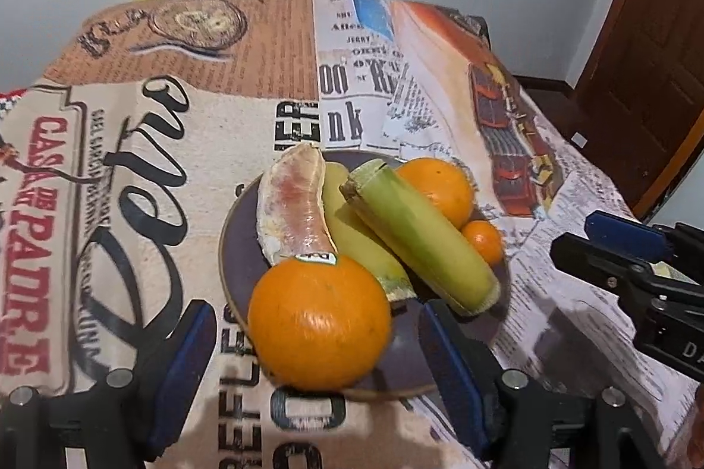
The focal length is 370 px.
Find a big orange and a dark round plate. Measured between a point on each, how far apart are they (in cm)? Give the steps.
Big orange: pixel (319, 320), depth ≈ 14.7 cm
Dark round plate: pixel (402, 374), depth ≈ 18.1 cm
Difference in the image plane ≈ 6.2 cm
Depth difference = 18.1 - 14.7 = 3.4 cm
Straight-line distance = √(difference in the image plane² + depth difference²) = √(6.2² + 3.4²) = 7.1 cm
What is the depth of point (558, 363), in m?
0.202
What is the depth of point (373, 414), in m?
0.178
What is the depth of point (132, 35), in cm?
35.4
